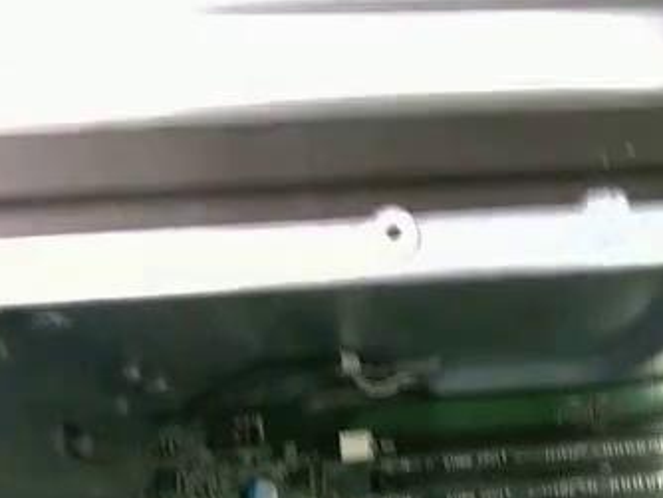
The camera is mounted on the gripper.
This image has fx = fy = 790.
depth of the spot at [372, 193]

3.4 inches

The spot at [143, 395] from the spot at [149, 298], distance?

3.9 inches

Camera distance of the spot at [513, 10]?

11.4 inches

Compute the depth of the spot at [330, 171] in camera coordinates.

3.3 inches

